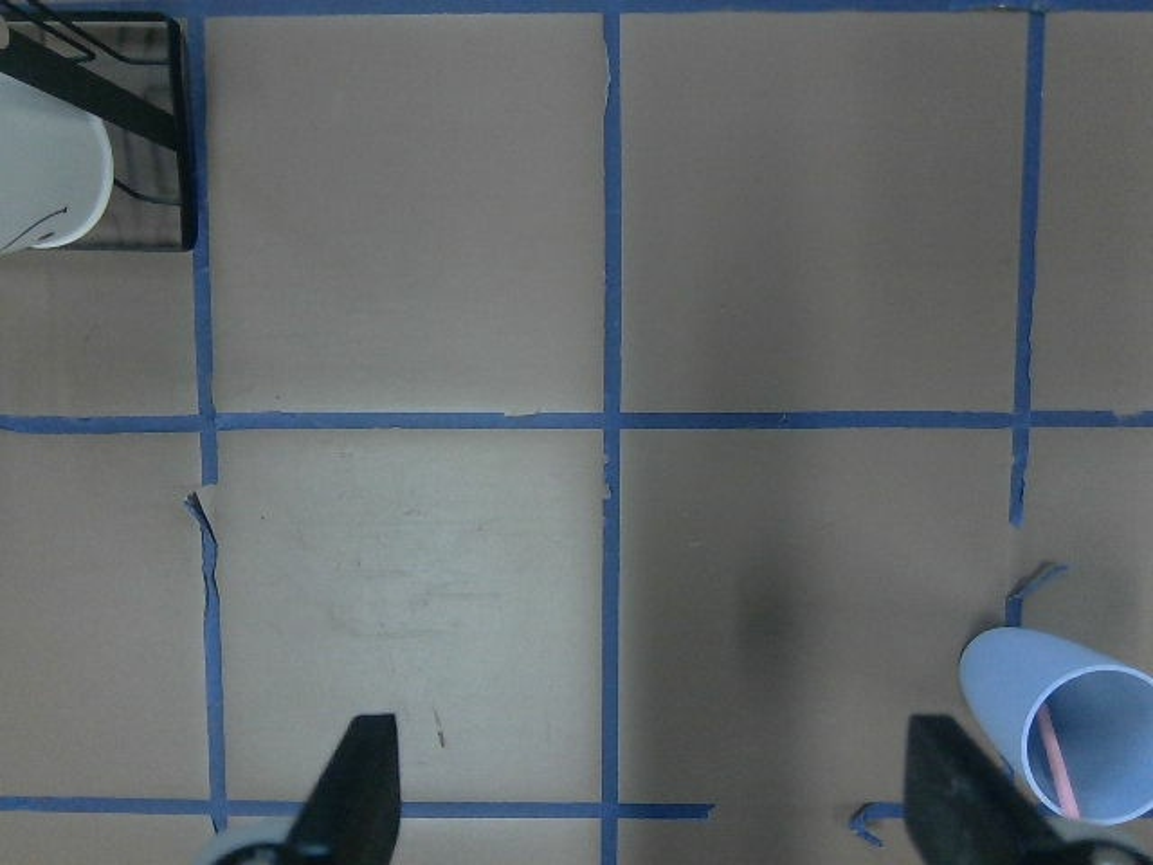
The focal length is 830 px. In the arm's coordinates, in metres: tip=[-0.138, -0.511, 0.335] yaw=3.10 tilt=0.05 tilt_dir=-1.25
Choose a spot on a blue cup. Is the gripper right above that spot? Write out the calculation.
Blue cup: pixel (1018, 671)
Where the gripper would land: (612, 497)
Gap right in the image: about 0.217 m
Gap up in the image: about -0.089 m
Image right, in the arm's axes = (cos(yaw), sin(yaw)) = (cos(3.10), sin(3.10)) = (-0.999, 0.042)
Image up, in the arm's axes = (-sin(yaw), cos(yaw)) = (-0.042, -0.999)
Move = gap right * image right + gap up * image up = 0.217 * (-0.999, 0.042) + (-0.089) * (-0.042, -0.999) = (-0.213, 0.098) m
Target = tip + move = (-0.138, -0.511) + (-0.213, 0.098) = (-0.351, -0.413) m
Distance to move = sqrt((-0.213)^2 + 0.098^2) = 0.234 m
Lined up (within 0.02 m)? 0.234 >= 0.02, so no
